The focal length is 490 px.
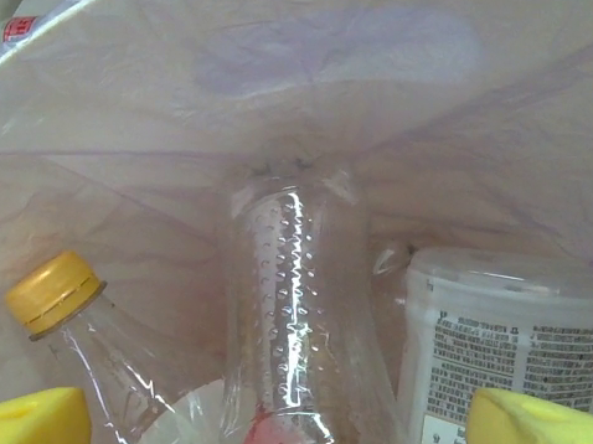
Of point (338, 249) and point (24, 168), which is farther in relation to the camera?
point (338, 249)

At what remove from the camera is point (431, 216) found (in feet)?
0.66

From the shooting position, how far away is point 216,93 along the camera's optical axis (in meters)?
0.17

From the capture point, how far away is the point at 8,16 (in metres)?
0.73

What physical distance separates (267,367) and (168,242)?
0.281ft

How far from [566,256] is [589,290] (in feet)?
0.10

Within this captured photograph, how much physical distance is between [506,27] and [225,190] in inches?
4.90

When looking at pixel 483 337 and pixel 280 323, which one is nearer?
pixel 483 337

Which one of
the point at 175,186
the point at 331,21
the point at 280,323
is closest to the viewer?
the point at 331,21

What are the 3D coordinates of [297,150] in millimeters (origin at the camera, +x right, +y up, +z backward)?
(0, 28, -193)

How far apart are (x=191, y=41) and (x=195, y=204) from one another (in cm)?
7.7

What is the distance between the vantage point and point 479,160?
0.16 meters

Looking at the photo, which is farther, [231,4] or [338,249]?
[338,249]

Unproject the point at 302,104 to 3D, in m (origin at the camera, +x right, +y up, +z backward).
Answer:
(0.002, 0.040, -0.171)

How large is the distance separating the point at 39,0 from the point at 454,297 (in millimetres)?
764

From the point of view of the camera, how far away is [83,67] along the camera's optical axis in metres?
0.15

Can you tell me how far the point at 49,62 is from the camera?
14.1 centimetres

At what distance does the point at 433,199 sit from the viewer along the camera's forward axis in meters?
0.19

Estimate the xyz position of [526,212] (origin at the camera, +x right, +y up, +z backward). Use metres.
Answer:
(0.076, 0.003, -0.165)

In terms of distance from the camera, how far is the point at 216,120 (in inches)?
6.91

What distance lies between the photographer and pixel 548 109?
12.6 cm

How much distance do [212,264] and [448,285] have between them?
0.13 meters

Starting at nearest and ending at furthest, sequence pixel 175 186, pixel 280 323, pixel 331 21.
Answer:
pixel 331 21 < pixel 280 323 < pixel 175 186
